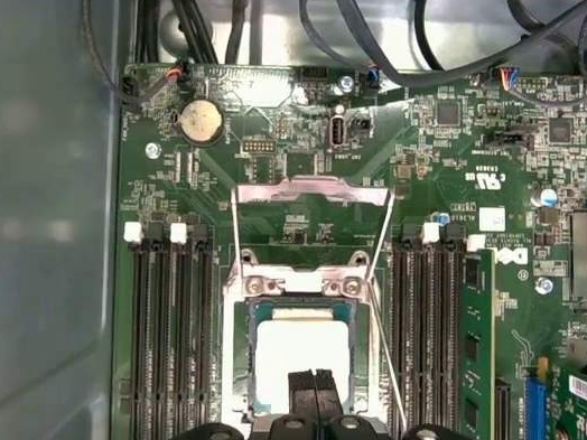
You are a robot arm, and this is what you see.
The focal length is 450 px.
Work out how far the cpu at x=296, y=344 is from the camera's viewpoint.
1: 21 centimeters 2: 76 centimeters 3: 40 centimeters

1: 21 centimeters

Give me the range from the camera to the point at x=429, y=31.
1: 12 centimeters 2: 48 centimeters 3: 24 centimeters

3: 24 centimeters

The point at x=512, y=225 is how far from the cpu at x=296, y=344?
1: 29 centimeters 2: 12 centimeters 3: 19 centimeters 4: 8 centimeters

2: 12 centimeters

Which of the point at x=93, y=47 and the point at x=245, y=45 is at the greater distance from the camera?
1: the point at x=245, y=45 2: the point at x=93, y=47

1: the point at x=245, y=45

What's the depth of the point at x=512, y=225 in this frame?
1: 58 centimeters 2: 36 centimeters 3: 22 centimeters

3: 22 centimeters

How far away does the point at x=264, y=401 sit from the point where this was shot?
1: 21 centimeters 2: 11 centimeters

1: 21 centimeters

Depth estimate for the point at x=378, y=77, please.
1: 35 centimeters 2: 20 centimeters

2: 20 centimeters

